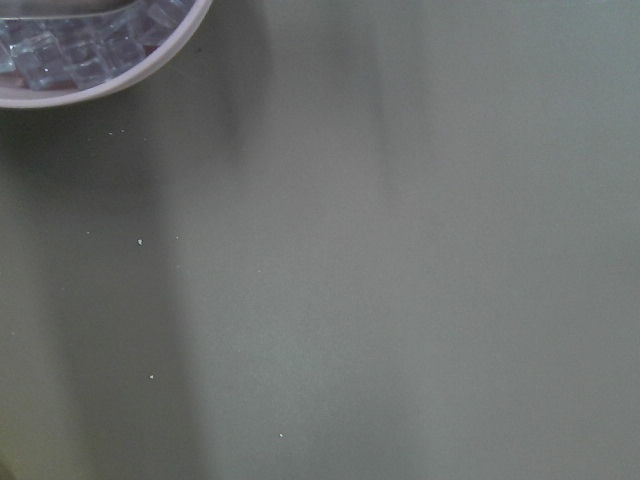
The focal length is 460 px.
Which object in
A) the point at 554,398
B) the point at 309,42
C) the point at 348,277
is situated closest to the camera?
the point at 309,42

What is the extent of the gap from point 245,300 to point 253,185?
82 mm

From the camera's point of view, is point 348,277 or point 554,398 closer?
point 348,277

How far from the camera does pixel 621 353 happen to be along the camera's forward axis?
0.359m

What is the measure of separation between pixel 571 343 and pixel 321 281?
19.9 centimetres

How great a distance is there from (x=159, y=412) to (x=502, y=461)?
0.882 ft

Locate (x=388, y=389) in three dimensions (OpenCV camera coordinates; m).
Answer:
(0.051, 0.114, 0.350)

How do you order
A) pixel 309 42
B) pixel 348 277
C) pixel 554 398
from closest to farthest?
pixel 309 42 < pixel 348 277 < pixel 554 398

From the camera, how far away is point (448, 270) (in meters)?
0.339

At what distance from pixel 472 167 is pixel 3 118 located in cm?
31.8

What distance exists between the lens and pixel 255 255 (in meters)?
0.327

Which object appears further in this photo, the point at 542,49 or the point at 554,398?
the point at 554,398

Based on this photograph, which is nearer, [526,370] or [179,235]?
[179,235]

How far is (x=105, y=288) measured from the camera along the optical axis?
1.062ft

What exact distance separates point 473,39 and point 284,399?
289mm

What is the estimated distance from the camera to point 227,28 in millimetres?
302

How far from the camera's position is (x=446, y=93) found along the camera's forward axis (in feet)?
1.044

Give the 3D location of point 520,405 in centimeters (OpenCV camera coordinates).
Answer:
(15.5, 13.0, 36.0)

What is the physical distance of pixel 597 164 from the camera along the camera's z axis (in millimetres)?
333

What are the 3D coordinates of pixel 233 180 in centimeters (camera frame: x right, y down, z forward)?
(-6.0, -4.0, 31.8)

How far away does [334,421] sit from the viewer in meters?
0.351

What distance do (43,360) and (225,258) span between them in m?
0.149

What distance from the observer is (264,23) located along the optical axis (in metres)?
0.303
